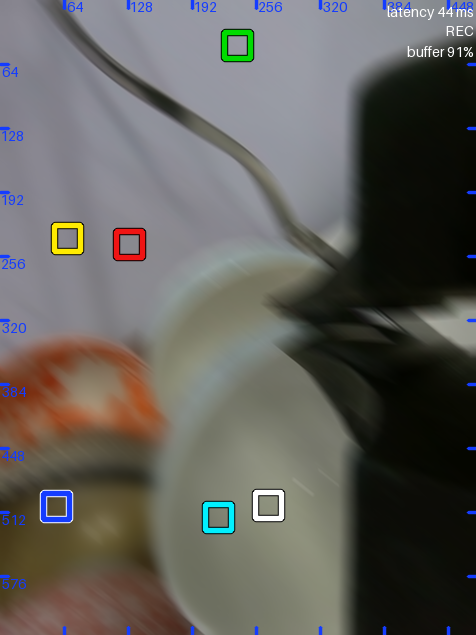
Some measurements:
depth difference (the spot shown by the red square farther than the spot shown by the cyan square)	21 cm.
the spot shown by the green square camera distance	31 cm.
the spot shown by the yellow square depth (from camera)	34 cm.
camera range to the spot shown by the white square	16 cm.
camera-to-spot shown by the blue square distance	20 cm.
